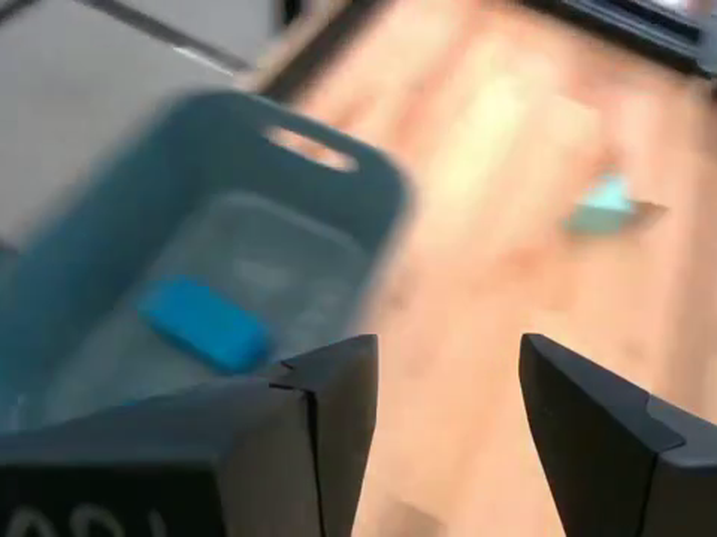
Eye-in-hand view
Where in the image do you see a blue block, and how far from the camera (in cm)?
(203, 324), 25.7 centimeters

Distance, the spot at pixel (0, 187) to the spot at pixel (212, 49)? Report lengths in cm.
74.6

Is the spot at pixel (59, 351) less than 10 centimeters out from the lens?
Nope.

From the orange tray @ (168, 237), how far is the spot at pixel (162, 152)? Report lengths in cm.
Can't see any orange tray.

